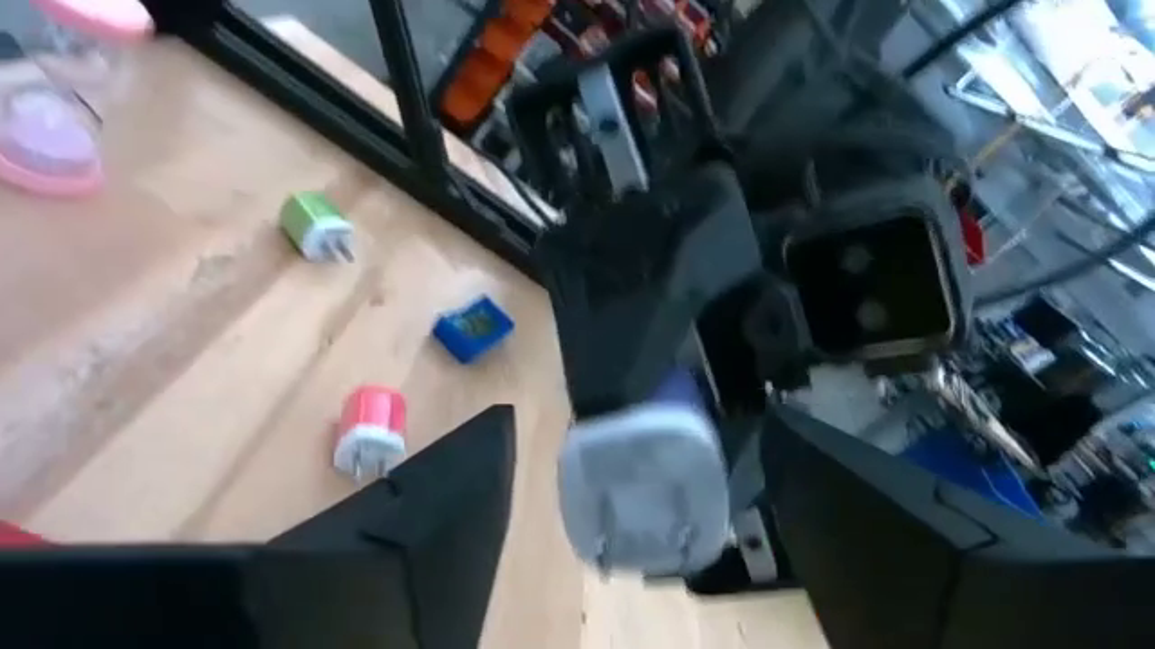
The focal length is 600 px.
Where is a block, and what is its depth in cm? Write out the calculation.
Location: (636, 485)
Edge pixels: (624, 410), (666, 576)
Apparent span = √((666 − 624)² + (576 − 410)²) = 171 px
True span ≈ 3.2 cm
Distance from the camera = focal length × true span / apparent span = 600 × 3.2 / 171 = 11.2 cm
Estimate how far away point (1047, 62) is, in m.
3.53
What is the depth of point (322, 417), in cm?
30.1
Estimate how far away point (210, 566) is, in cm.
3.7
